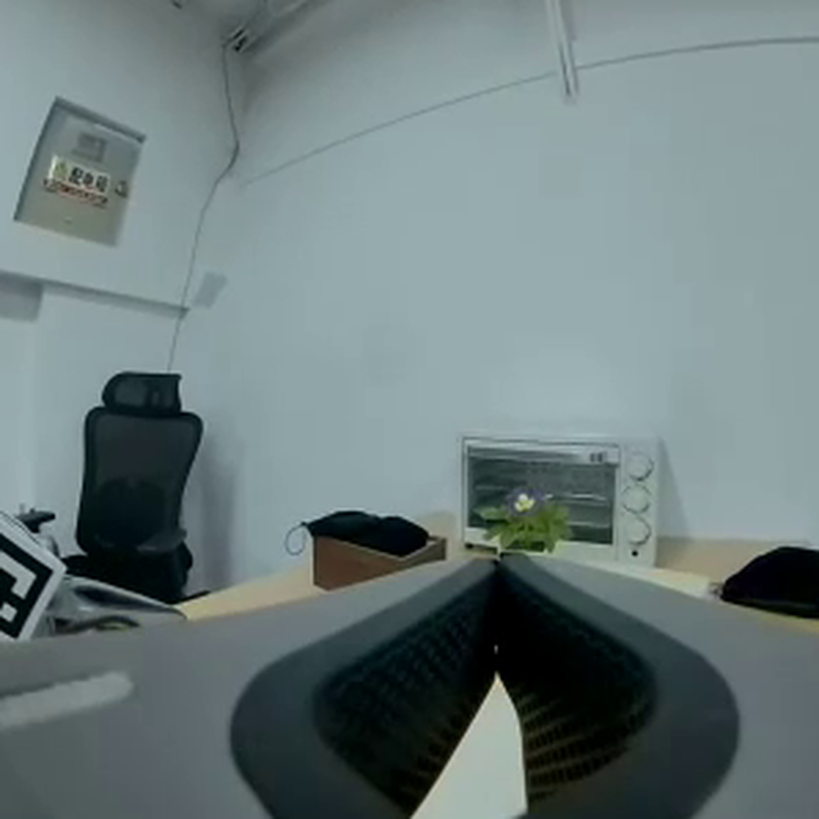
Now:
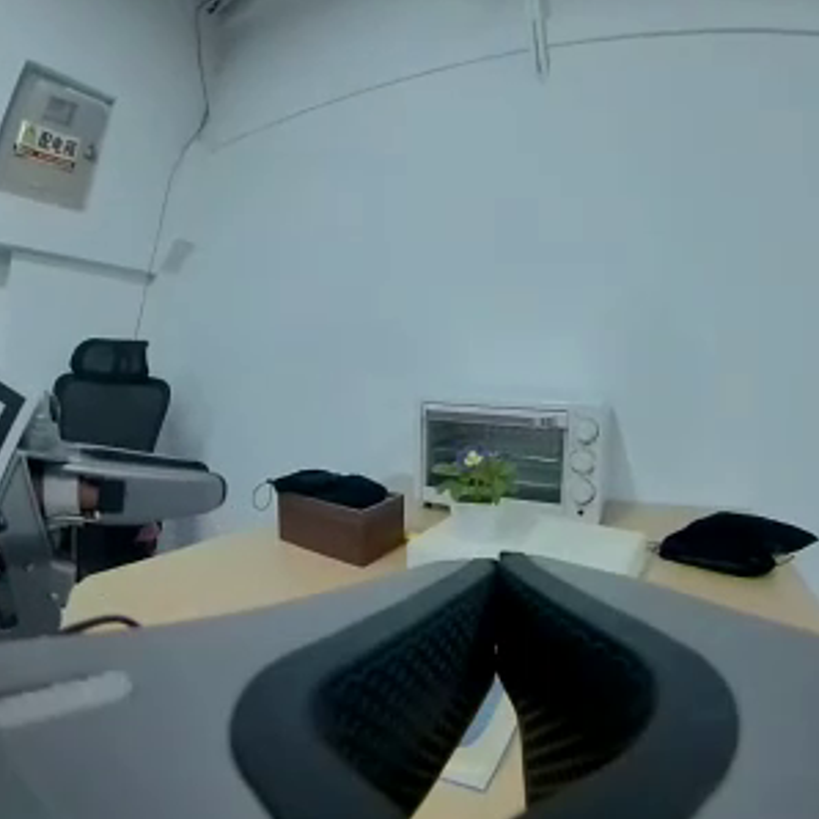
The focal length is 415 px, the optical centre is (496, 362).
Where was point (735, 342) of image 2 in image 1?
[787, 364]
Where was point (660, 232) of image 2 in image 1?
[703, 252]
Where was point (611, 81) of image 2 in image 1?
[642, 100]
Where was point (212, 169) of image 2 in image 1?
[243, 204]
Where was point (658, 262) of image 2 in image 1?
[702, 284]
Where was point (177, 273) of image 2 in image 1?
[209, 306]
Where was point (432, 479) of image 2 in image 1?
[477, 521]
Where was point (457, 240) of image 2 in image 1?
[492, 269]
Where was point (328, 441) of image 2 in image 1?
[364, 481]
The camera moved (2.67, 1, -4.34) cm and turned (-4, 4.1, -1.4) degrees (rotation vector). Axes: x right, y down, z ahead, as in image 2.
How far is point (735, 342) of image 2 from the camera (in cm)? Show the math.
Match in image 1: (787, 364)
Lens distortion: too large to triangulate
Depth ≈ 95.3 cm
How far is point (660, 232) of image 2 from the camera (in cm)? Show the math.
Match in image 1: (703, 252)
Lens distortion: too large to triangulate
Depth ≈ 102.1 cm
